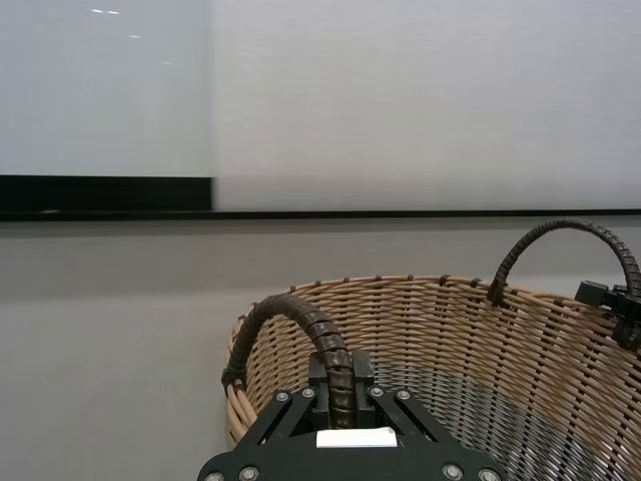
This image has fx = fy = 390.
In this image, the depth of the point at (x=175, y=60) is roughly 41.7 centimetres.
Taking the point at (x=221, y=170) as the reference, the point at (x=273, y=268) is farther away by 8.9 centimetres.
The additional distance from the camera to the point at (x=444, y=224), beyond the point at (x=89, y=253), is 29.5 centimetres.
